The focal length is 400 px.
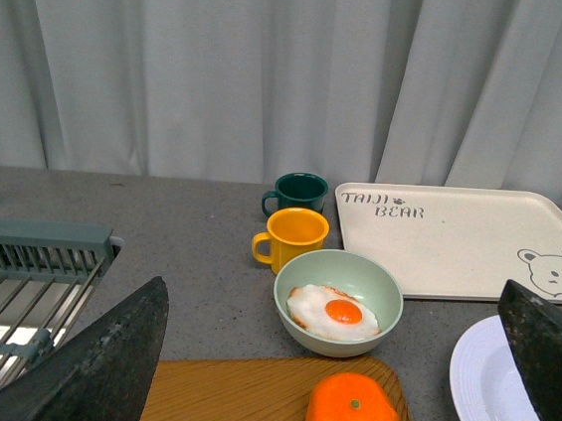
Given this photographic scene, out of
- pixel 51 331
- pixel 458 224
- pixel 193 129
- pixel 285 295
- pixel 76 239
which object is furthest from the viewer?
pixel 193 129

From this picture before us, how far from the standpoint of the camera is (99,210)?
632 millimetres

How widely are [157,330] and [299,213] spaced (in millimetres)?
424

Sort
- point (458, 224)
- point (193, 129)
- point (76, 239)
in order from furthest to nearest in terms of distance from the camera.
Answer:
point (193, 129) > point (458, 224) > point (76, 239)

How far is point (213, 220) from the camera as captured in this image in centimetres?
61.3

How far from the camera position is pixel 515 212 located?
65.4cm

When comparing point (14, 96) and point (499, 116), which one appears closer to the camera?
point (499, 116)

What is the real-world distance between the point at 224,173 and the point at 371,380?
48.1cm

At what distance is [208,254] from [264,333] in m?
0.16

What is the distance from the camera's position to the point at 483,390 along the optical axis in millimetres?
353

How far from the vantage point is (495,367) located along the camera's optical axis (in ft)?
1.24

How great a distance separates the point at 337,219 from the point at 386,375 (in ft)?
0.95

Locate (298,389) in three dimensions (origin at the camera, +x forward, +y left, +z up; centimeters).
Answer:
(35.9, -1.7, -16.4)

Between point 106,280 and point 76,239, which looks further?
point 76,239

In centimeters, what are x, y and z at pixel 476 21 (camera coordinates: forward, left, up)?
(55.5, -27.8, 26.9)

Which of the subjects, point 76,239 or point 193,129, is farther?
point 193,129

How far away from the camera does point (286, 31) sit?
1.926ft

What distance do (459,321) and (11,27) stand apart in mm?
759

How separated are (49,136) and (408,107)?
62.2 centimetres

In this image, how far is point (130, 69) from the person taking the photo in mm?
640

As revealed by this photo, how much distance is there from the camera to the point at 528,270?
0.53m

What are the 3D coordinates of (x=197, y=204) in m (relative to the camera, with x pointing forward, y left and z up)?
(0.655, 0.136, 0.010)

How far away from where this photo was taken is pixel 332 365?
15.00 inches
